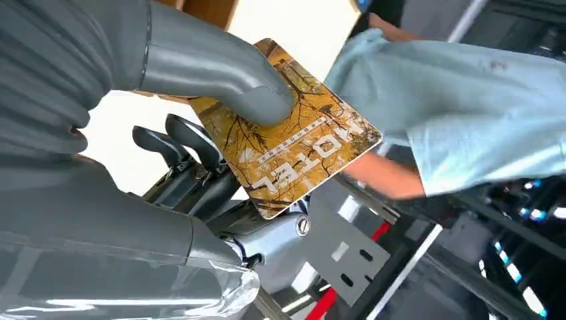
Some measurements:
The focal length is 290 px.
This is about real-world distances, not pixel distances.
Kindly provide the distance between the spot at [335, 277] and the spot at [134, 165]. 76.0 centimetres or so.
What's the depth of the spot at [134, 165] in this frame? Around 37.0 centimetres.
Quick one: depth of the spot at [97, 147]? About 32.1 centimetres from the camera.
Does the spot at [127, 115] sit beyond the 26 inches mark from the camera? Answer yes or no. No
